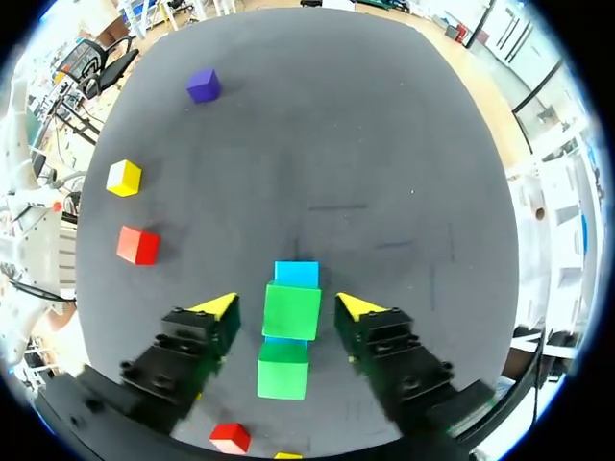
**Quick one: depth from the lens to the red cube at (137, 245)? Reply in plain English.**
The camera sees the red cube at (137, 245) at a depth of 137 mm.

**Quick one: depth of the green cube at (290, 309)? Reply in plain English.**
The camera sees the green cube at (290, 309) at a depth of 102 mm.

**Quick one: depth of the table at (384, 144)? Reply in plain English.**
The camera sees the table at (384, 144) at a depth of 181 mm.

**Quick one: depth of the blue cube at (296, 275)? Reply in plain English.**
The camera sees the blue cube at (296, 275) at a depth of 132 mm.

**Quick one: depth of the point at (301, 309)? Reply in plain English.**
The camera sees the point at (301, 309) at a depth of 102 mm.

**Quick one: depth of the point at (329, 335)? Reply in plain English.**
The camera sees the point at (329, 335) at a depth of 151 mm.

